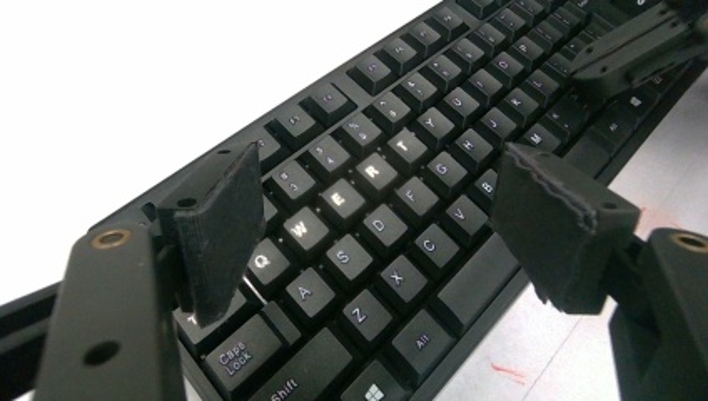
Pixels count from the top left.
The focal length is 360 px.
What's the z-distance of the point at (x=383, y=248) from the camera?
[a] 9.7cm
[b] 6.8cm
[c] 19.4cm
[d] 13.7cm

d

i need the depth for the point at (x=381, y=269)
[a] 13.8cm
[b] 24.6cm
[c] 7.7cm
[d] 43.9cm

a

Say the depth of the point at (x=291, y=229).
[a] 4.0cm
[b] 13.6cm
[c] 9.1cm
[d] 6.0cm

b

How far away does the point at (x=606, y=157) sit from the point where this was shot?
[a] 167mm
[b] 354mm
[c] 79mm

a

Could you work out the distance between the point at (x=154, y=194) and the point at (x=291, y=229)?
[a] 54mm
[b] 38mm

a

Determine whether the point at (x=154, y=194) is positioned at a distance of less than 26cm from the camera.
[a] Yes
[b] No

a

